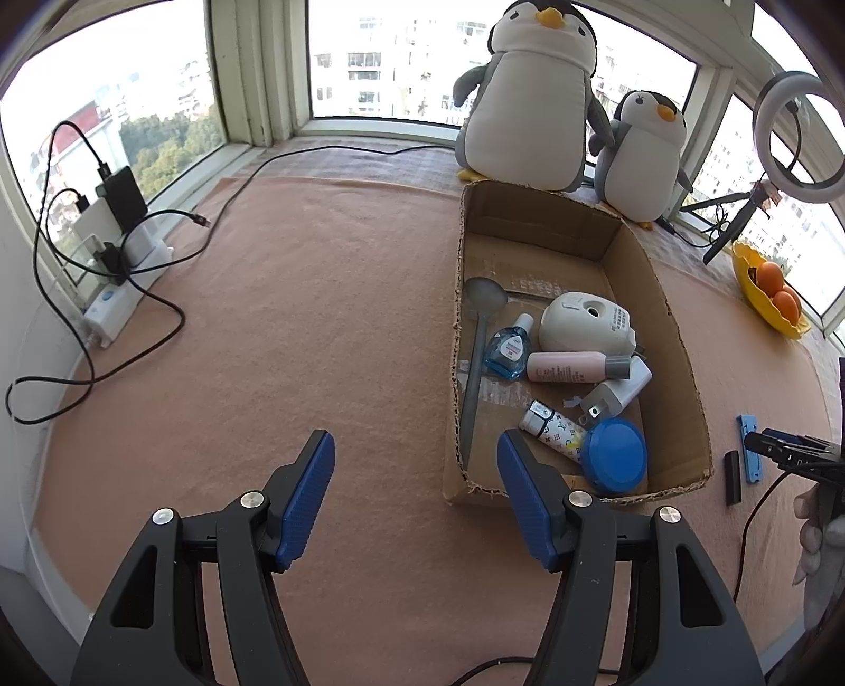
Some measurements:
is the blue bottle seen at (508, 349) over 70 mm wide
nope
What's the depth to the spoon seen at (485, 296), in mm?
253 mm
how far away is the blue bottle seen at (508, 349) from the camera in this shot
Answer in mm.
213 mm
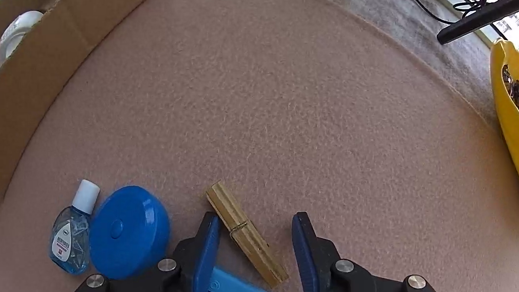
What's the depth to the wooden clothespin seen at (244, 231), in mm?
117 mm
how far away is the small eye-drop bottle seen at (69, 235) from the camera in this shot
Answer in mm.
101 mm
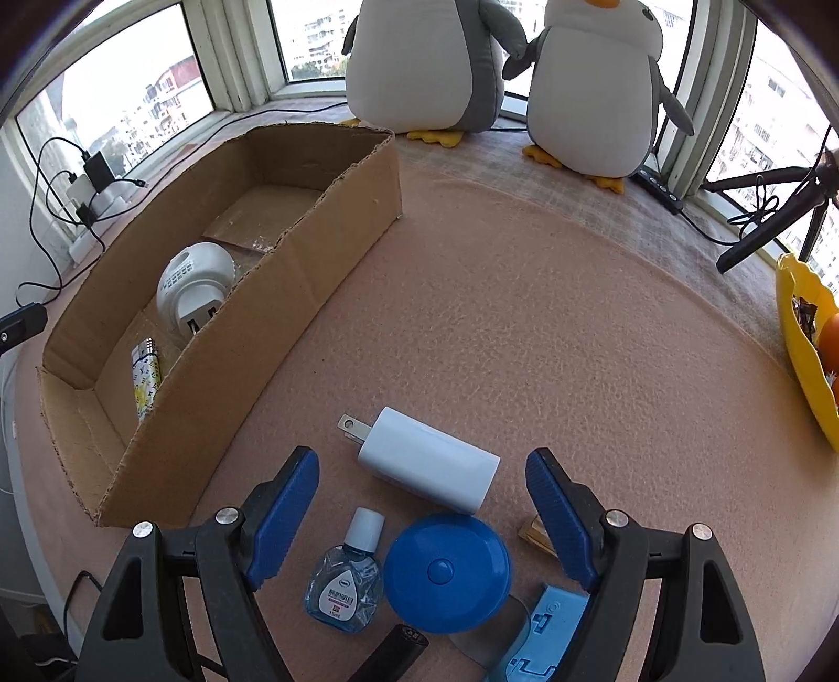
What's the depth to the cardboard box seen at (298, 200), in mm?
222 mm
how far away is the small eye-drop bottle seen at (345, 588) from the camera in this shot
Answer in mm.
101 mm
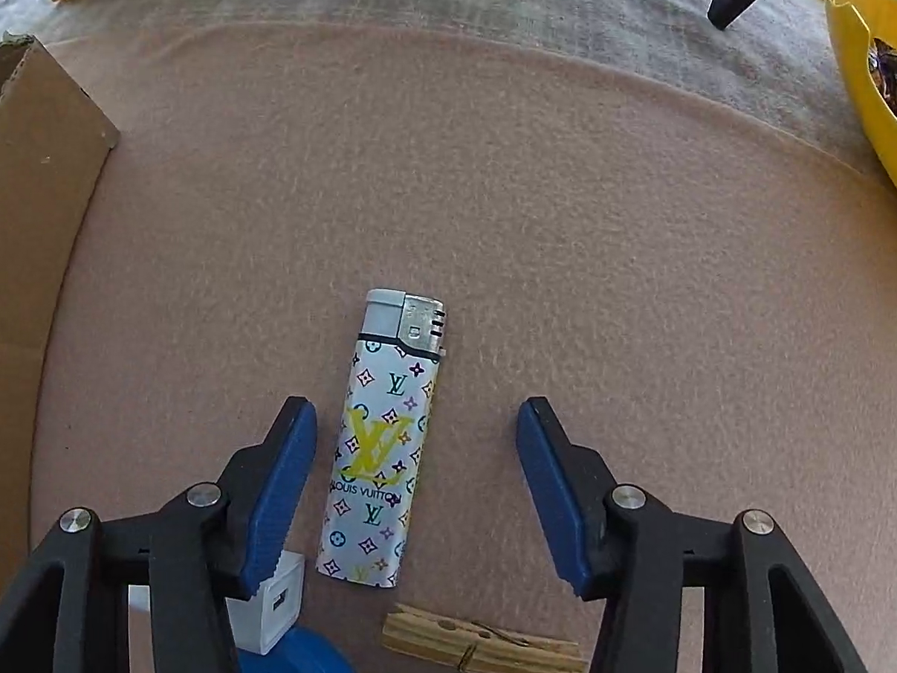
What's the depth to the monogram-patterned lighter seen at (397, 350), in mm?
120 mm
